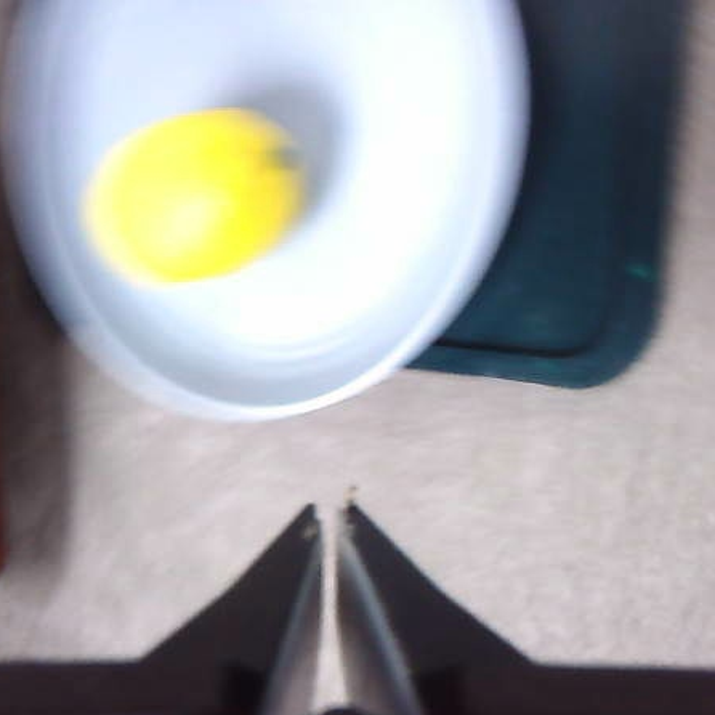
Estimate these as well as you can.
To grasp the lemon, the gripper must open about 5.0 centimetres.
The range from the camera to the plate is 23.3 centimetres.
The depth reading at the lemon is 22.0 centimetres.
